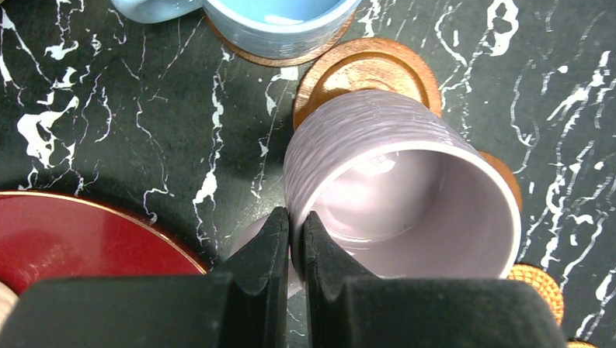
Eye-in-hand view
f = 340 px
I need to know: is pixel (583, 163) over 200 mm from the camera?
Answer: yes
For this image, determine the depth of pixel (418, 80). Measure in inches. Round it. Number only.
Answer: 10
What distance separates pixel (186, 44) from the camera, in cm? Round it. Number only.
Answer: 23
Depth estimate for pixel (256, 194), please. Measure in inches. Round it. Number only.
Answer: 10
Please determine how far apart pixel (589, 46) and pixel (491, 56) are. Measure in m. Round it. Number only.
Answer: 0.08
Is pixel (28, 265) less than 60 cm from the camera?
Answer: yes
